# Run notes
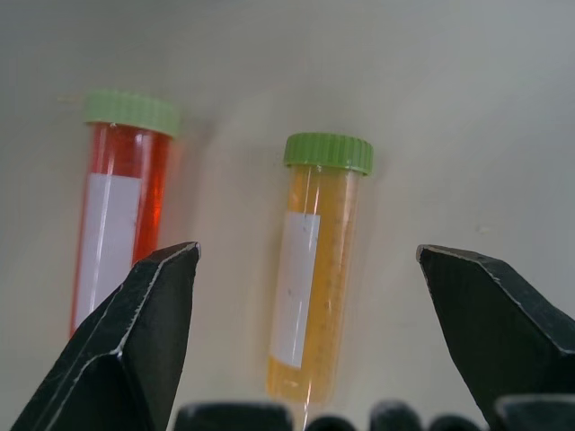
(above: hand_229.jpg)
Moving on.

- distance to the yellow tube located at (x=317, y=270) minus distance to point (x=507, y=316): 7.4 cm
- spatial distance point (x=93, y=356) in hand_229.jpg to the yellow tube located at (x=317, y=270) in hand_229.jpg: 9.5 cm
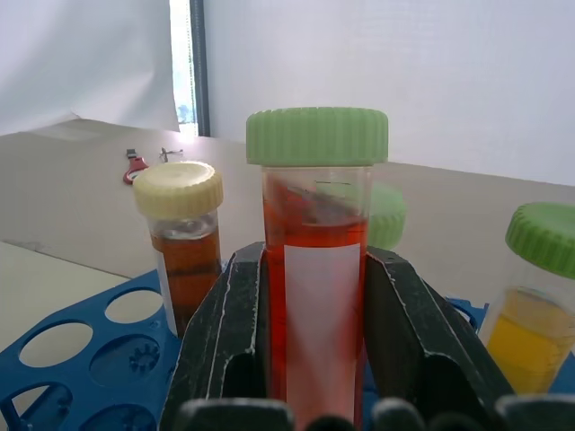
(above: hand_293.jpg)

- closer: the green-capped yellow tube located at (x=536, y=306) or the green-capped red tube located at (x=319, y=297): the green-capped red tube
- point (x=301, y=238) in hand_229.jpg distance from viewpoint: 14.1 cm
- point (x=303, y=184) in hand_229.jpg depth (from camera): 14.1 cm
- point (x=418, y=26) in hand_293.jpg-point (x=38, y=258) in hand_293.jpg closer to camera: point (x=38, y=258) in hand_293.jpg
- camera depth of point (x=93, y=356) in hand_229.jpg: 5.6 cm
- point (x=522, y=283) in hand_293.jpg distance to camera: 12.0 cm
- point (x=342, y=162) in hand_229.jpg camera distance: 13.7 cm
